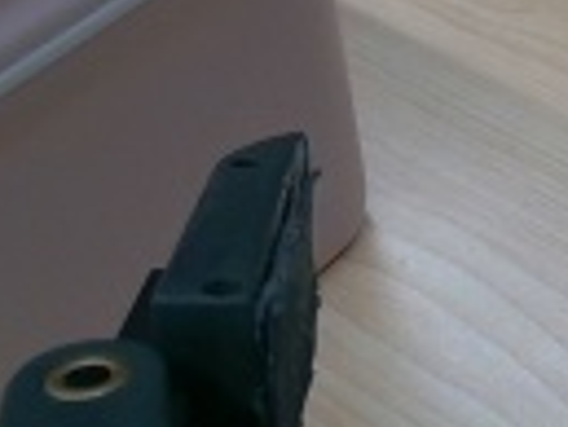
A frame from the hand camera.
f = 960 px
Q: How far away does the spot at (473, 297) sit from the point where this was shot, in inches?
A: 11.0 inches
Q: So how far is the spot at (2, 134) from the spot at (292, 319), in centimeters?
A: 10.9 centimeters
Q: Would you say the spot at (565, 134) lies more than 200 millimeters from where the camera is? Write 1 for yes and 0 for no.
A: 1
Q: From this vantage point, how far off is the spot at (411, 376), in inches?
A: 10.5 inches
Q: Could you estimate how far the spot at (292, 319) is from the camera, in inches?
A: 3.4 inches
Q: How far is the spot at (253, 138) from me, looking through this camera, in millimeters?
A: 231 millimeters
